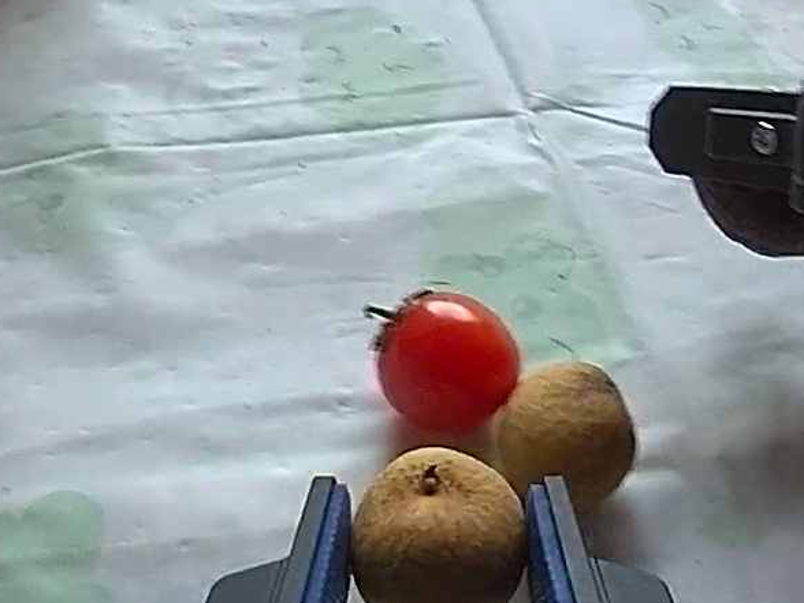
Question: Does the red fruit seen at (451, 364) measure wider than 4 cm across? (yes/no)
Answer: no

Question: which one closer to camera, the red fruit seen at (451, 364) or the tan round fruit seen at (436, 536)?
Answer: the tan round fruit

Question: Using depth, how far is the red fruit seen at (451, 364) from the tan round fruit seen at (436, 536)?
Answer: 1.8 in

